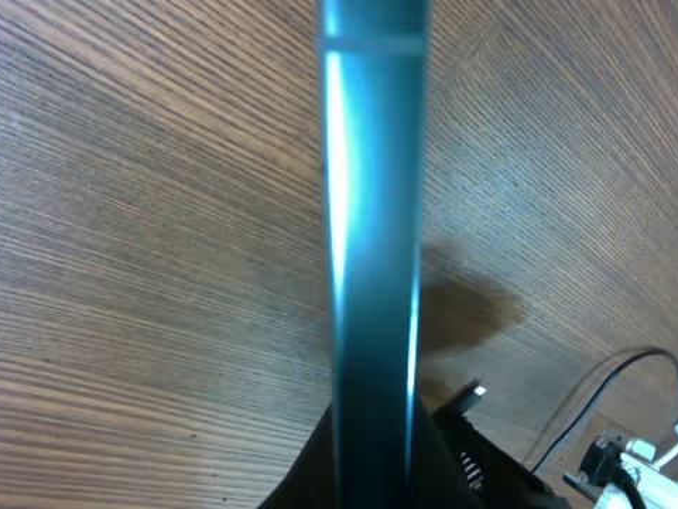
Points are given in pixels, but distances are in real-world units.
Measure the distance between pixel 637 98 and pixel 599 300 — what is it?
139mm

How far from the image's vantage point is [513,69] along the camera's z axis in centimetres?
18.4

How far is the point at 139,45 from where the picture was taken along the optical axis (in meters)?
0.148

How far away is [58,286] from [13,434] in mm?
89

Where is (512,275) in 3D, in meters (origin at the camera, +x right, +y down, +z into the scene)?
(0.099, 0.012, 0.253)

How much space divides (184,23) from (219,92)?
0.075ft

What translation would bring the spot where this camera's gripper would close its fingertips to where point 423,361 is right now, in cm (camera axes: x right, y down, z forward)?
(4.4, 3.1, 18.0)

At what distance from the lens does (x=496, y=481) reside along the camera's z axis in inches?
9.68

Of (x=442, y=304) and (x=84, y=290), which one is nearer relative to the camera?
(x=84, y=290)

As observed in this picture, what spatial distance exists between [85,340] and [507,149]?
0.204 meters

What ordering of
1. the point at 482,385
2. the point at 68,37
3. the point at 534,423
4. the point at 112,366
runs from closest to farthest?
the point at 68,37
the point at 112,366
the point at 482,385
the point at 534,423

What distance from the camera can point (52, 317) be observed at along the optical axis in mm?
193

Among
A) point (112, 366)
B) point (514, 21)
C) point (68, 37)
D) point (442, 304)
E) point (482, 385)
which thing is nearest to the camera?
point (68, 37)

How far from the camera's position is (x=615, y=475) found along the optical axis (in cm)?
21.1

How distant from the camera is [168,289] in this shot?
0.200 metres

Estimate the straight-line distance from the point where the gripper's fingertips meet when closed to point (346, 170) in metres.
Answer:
0.064

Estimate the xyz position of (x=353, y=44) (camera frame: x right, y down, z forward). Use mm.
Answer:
(1, -20, 44)

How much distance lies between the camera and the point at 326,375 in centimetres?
25.8

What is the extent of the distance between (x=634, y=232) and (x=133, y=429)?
0.993 feet

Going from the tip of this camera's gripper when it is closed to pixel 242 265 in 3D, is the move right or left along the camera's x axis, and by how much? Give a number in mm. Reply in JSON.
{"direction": "left", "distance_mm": 49}

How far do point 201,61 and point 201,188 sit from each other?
4.6 cm

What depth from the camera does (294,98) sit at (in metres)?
0.169

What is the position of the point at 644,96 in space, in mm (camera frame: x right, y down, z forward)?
(148, -77, 209)

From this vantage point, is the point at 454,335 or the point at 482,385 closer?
the point at 454,335

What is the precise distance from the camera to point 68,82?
5.85 inches

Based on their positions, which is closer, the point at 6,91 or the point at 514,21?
the point at 6,91

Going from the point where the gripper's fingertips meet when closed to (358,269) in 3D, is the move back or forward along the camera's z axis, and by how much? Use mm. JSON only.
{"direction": "back", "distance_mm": 43}
